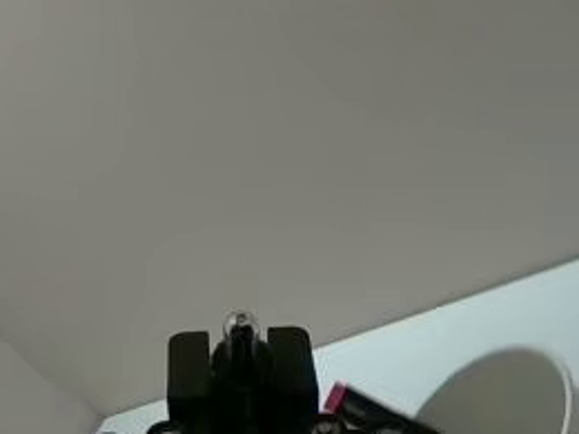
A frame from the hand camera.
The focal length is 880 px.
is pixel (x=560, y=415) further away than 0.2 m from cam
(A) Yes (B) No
(A) Yes
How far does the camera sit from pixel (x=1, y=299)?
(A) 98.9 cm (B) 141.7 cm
(A) 98.9 cm
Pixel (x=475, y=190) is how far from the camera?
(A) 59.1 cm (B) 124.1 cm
(A) 59.1 cm
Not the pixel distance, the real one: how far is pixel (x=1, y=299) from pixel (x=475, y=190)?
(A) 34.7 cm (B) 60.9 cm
(B) 60.9 cm
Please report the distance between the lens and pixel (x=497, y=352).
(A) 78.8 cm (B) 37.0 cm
(B) 37.0 cm
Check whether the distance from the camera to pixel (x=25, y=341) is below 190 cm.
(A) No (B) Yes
(B) Yes
